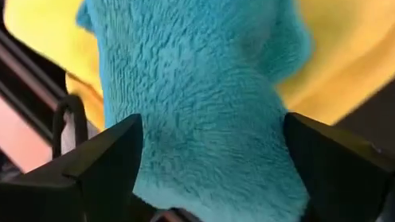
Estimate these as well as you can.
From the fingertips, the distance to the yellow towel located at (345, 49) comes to nine centimetres.
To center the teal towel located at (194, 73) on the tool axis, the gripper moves one centimetre to the left and two centimetres up.
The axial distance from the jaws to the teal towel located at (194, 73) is one centimetre.
